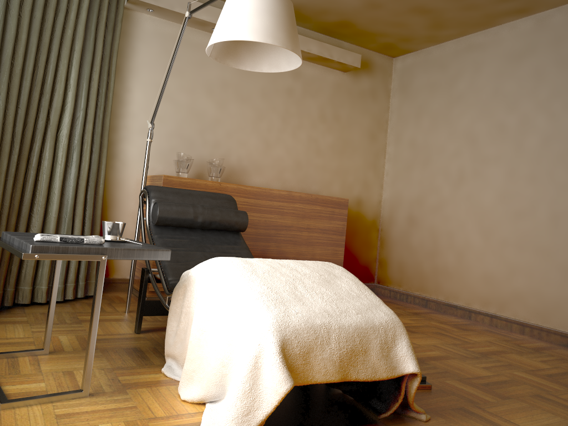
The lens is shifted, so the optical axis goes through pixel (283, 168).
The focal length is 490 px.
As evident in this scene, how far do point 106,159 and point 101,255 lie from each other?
186 centimetres

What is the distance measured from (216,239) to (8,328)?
3.72 ft

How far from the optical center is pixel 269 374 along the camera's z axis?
1.46 meters

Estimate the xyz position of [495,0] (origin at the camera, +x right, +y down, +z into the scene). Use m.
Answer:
(1.60, -1.28, 3.71)

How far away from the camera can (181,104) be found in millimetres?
4008

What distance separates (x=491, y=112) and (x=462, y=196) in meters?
0.75

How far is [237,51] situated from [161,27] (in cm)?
175

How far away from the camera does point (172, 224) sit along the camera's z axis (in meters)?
2.73

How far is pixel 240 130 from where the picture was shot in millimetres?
4275

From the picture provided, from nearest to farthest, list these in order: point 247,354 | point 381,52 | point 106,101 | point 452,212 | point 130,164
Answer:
1. point 247,354
2. point 106,101
3. point 130,164
4. point 452,212
5. point 381,52

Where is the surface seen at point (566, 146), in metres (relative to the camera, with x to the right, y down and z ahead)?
(2.04, -0.16, 3.53)

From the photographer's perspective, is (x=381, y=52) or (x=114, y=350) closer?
(x=114, y=350)

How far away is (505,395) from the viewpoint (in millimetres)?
2193

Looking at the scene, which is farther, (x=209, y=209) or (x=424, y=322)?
(x=424, y=322)

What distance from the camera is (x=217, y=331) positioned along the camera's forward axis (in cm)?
174

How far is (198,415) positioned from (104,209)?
2.34m

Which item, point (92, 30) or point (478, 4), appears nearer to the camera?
point (92, 30)

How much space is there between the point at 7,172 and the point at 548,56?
3.79 meters

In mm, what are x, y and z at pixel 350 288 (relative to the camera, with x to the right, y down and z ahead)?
(261, 466, 1915)

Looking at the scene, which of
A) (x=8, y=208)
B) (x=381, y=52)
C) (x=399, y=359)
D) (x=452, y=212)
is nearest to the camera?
(x=399, y=359)

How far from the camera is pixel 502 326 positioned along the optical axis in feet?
12.3

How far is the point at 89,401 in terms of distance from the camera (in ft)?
5.51

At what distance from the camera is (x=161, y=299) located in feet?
7.83
